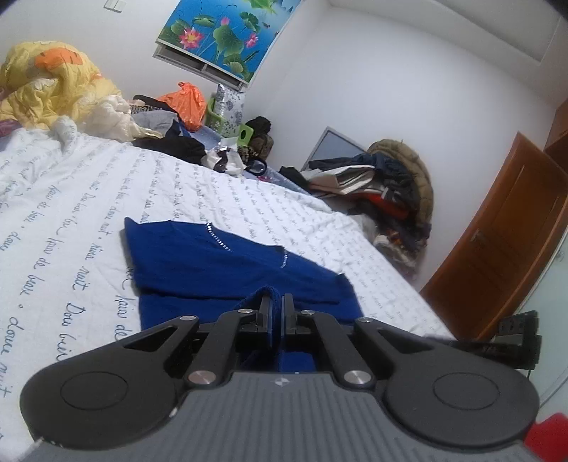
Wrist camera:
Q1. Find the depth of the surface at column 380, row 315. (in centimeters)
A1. It's about 60.2 cm away.

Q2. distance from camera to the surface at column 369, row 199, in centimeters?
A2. I'd say 200.7 cm.

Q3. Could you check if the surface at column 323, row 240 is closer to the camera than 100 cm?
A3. Yes

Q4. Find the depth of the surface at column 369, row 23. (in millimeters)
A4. 2192 mm from the camera.

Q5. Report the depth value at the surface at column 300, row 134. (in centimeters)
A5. 283.2 cm or so.

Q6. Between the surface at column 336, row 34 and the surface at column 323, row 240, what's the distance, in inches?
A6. 116.6 in or so.

